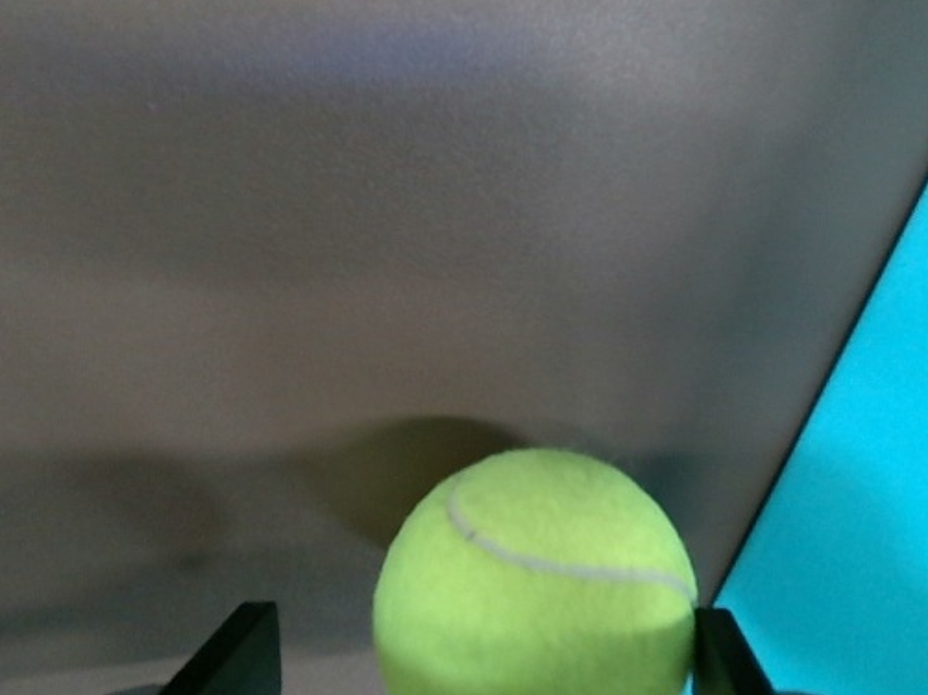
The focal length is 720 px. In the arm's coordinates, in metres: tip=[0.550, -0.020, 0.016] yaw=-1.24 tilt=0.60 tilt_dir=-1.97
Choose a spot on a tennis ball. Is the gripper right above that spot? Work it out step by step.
Tennis ball: at (537, 592)
Going straight down, the gripper lands at: (491, 623)
Offset right in the image ≈ -0.001 m
Offset up in the image ≈ 0.034 m
Image right, in the arm's axes = (cos(yaw), sin(yaw)) = (cos(-1.24), sin(-1.24)) = (0.325, -0.946)
Image up, in the arm's axes = (-sin(yaw), cos(yaw)) = (0.946, 0.325)
Move = offset right × image right + offset up × image up = -0.001 × (0.325, -0.946) + 0.034 × (0.946, 0.325) = (0.032, 0.012) m
Goal = tip + move = (0.550, -0.020) + (0.032, 0.012) = (0.582, -0.008) m
Distance to move = √(0.032² + 0.012²) = 0.034 m
Lined up (within 0.02 m)? 0.034 ≥ 0.02, so no
